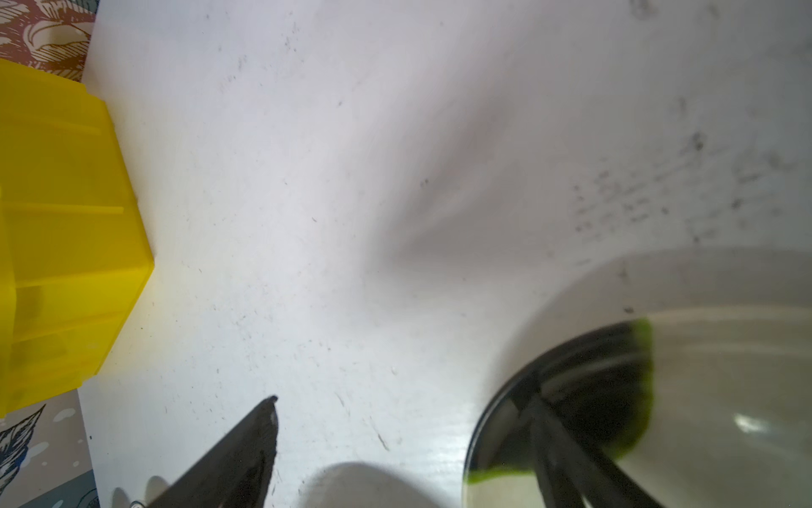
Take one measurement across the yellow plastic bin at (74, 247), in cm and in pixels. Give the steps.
Actual size ≈ 39.9 cm
Opposite edges: (76, 83), (76, 387)
Apparent size = 387 - 83 = 304 px
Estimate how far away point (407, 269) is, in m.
0.130
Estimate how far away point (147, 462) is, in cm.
35.0
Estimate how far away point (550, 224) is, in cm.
9.8
